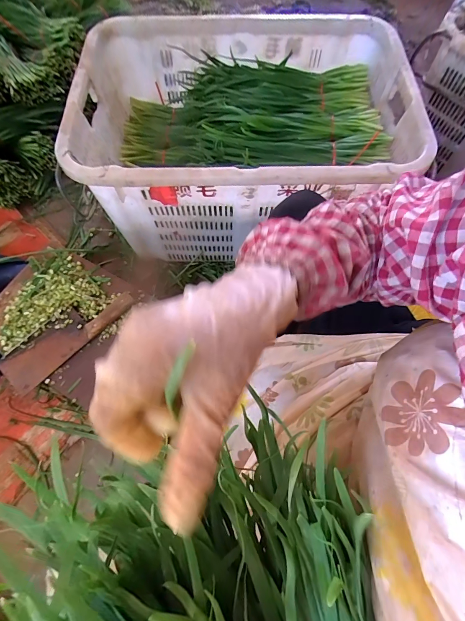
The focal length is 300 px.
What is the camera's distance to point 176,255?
80.4cm

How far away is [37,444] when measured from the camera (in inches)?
27.39

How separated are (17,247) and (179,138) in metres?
0.571

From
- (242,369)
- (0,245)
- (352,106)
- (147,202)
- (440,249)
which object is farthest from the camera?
(0,245)

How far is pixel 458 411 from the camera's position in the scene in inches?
7.25

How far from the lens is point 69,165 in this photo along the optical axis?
520 millimetres

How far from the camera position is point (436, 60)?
74.1cm

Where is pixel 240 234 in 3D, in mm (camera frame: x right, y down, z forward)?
(18, -176, 702)

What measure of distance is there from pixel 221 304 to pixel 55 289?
0.639m

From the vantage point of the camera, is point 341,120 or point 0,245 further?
point 0,245

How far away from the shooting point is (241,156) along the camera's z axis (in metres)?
0.645

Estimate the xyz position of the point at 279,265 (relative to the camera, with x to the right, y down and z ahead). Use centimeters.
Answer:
(3.1, -2.9, 19.6)

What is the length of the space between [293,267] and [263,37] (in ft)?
2.502

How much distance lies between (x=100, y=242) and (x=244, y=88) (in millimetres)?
549

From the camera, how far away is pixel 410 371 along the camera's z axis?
230mm

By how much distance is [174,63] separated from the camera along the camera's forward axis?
72.8 centimetres

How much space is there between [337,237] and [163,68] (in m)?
0.786

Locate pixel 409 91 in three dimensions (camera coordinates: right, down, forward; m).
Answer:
(0.379, -0.467, 0.644)

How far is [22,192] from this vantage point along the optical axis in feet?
2.895

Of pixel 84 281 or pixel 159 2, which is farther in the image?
pixel 159 2

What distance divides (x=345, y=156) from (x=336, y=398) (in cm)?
53.3

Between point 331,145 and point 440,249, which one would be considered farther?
point 331,145

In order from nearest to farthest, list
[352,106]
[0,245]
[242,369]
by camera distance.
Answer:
[242,369] < [352,106] < [0,245]
